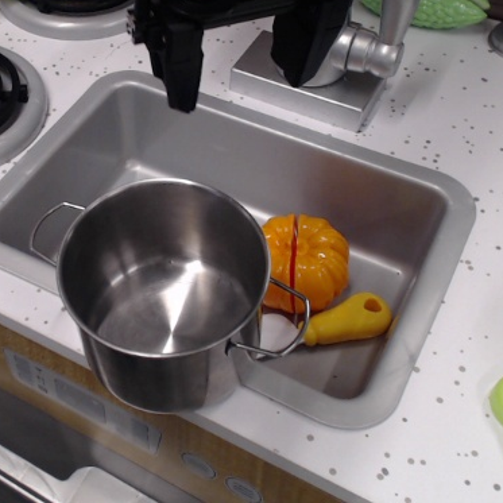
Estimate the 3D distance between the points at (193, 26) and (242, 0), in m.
0.025
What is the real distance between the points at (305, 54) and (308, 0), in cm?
2.6
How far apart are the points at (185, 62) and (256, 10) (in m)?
0.036
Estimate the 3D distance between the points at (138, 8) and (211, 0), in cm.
3.2
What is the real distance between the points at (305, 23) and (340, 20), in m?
0.017
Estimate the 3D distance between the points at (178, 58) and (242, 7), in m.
0.033
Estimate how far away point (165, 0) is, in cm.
30.8
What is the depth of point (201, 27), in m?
0.321
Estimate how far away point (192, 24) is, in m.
0.310
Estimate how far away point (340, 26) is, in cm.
33.5
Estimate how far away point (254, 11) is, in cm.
32.4
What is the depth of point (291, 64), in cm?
36.3
